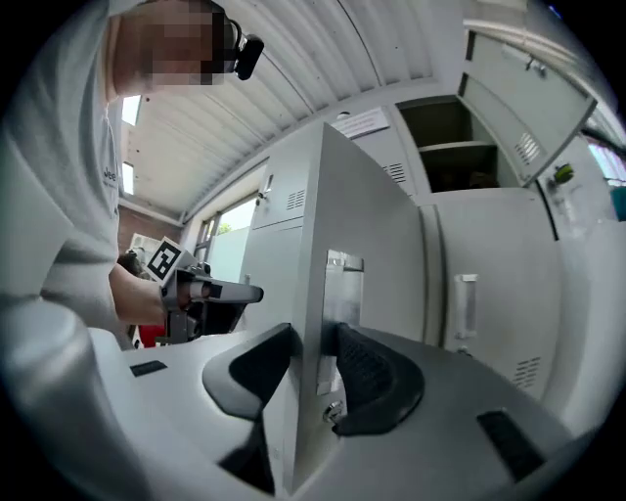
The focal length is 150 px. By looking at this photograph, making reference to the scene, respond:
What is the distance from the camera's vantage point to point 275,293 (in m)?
0.408

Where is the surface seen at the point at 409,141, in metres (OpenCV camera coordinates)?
(0.258, -0.296, 0.306)

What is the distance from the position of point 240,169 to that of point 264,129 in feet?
2.247

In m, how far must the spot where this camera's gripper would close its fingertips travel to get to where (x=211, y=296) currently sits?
0.157

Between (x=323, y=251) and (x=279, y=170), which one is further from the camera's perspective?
(x=279, y=170)

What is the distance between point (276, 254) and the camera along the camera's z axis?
448 mm

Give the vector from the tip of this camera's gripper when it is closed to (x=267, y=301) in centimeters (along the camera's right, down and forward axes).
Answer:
(-13.2, 10.0, 30.9)

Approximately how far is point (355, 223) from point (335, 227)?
0.022m

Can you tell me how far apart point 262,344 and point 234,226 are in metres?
2.692

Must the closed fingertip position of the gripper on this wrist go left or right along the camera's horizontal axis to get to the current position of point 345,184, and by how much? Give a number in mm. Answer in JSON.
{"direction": "right", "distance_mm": 33}

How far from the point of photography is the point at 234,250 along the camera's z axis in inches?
81.94

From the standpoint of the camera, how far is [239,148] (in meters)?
1.673

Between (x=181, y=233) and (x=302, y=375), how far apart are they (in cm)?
501.1

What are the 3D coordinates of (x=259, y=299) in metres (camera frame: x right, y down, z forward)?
(-0.084, 0.077, 0.215)

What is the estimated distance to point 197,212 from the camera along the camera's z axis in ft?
9.742

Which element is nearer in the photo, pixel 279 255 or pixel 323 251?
pixel 323 251

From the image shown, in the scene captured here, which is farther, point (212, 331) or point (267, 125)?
point (267, 125)

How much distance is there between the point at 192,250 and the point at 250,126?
310.5 centimetres

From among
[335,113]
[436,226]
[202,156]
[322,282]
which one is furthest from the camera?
[202,156]

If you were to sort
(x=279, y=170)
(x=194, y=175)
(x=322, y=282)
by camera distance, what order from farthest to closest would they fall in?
(x=194, y=175)
(x=279, y=170)
(x=322, y=282)

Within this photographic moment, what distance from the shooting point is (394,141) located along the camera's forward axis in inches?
13.02

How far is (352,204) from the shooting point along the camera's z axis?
0.387ft

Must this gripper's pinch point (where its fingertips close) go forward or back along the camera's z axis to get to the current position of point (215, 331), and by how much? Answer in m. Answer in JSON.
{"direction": "forward", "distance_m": 0.099}

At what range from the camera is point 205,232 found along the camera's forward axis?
10.131 ft

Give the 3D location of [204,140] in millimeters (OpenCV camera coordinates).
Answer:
(-1482, -1494, 1454)

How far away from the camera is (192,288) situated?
0.581ft

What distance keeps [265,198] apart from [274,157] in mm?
268
